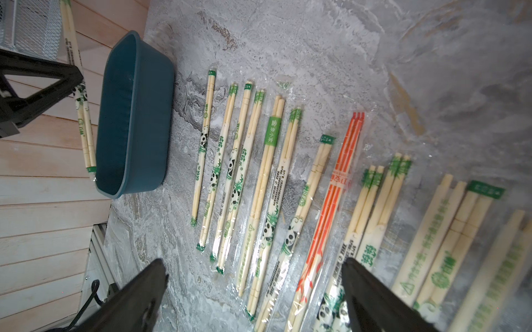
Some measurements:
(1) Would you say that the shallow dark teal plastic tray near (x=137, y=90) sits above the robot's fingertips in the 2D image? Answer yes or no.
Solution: Yes.
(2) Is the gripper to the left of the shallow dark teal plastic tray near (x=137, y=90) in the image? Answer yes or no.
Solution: No.
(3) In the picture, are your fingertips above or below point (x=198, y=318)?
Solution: Above.
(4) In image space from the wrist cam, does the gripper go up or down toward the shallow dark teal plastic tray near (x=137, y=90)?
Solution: Up.
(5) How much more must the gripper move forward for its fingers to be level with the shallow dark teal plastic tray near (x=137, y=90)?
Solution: Around 0.210 m.
